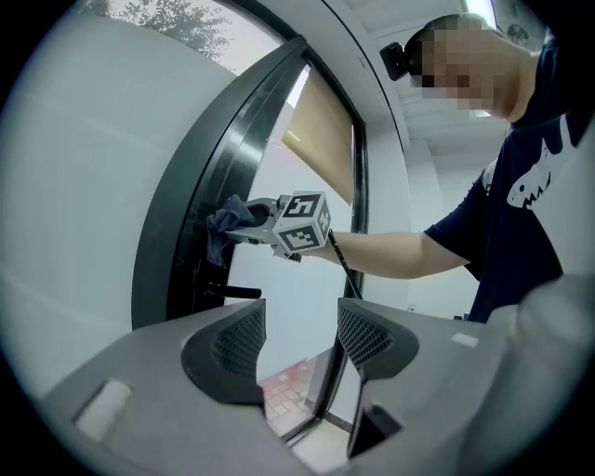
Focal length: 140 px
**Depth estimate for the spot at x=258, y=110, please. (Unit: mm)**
317

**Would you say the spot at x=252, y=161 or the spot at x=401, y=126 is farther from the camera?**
spot at x=401, y=126

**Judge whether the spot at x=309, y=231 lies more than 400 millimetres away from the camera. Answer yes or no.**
no

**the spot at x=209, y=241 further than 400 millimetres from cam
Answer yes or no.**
no

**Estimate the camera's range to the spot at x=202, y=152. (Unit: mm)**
215

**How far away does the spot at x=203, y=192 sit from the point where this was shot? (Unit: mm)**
232

